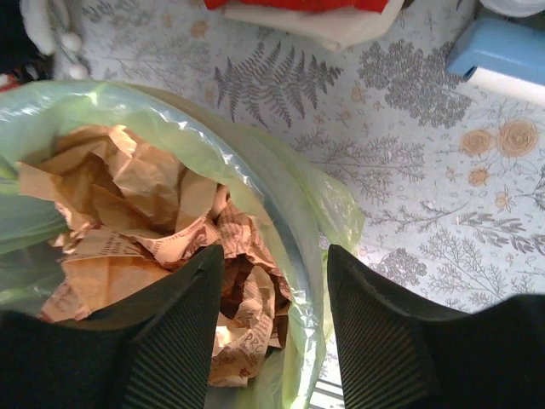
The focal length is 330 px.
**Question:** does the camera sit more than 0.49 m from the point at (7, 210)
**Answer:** No

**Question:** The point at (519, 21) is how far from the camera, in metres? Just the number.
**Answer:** 0.322

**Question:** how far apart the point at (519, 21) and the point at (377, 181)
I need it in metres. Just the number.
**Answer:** 0.206

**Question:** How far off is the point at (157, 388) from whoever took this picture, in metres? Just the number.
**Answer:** 0.071

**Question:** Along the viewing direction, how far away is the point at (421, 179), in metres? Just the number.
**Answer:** 0.386

